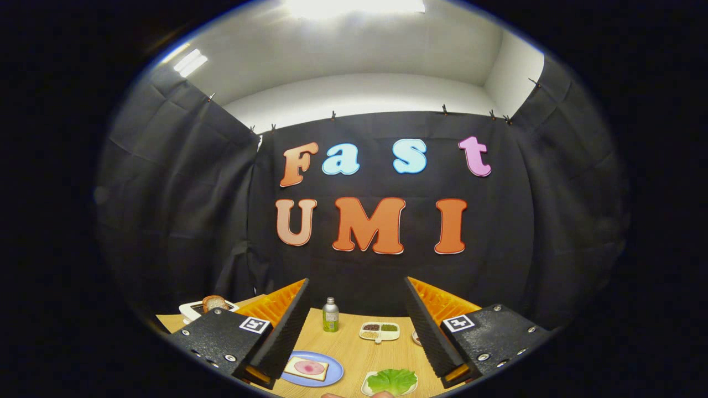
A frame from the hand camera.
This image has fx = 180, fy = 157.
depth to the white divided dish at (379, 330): 55.4 cm
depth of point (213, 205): 87.9 cm
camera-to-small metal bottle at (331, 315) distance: 54.5 cm
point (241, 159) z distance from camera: 113.0 cm
